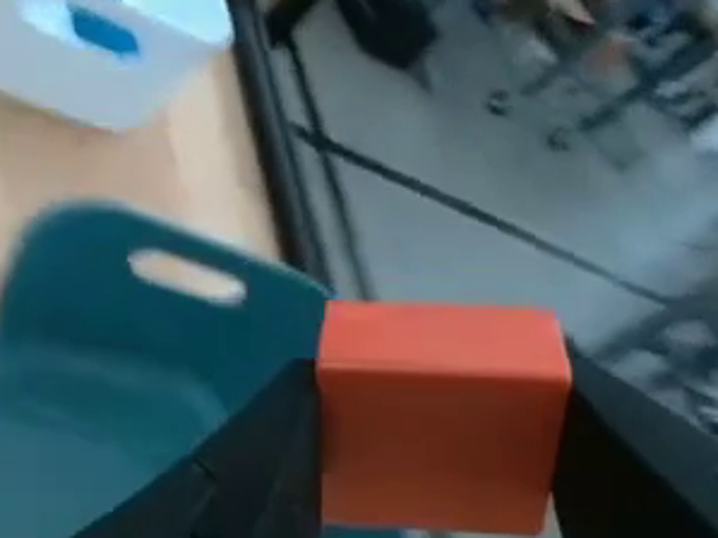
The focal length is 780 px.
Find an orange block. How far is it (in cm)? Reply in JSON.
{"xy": [443, 375], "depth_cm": 9.1}
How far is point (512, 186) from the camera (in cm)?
325.9
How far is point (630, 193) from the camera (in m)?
4.41
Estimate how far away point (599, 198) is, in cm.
397.5
